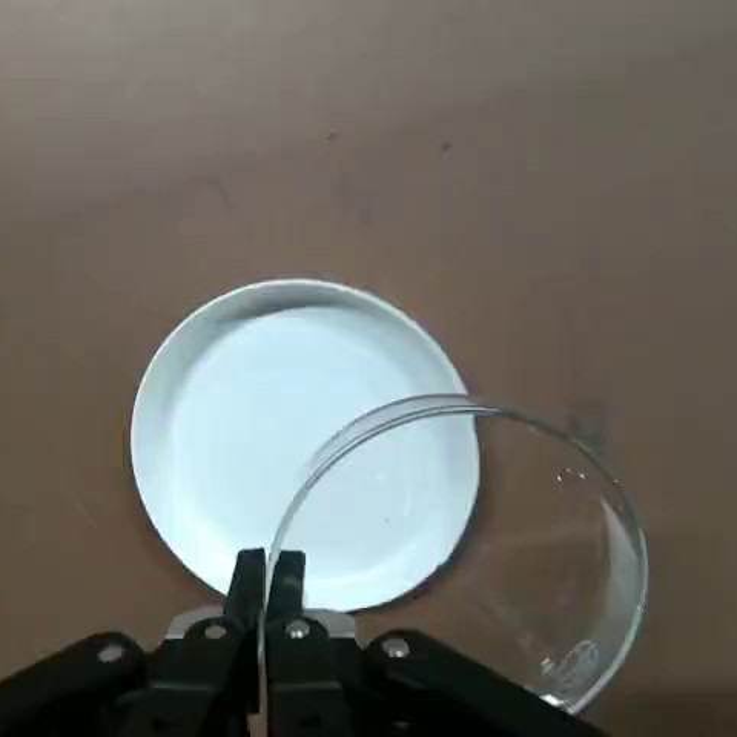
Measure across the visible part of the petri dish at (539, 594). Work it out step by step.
Real span ≈ 18.5 cm
Edge pixels: (302, 472), (645, 598)
Span in pixels = √((645 - 302)² + (598 - 472)²) = 365 px
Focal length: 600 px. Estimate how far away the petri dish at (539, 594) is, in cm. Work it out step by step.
Distance = focal length · real span / span in pixels = 600 · 18.5 / 365 = 30.4 cm
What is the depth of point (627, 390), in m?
0.297
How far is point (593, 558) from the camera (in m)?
0.316
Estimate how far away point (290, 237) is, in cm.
31.0
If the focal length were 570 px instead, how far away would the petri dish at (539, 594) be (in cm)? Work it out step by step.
Distance = focal length · real span / span in pixels = 570 · 18.5 / 365 = 28.9 cm
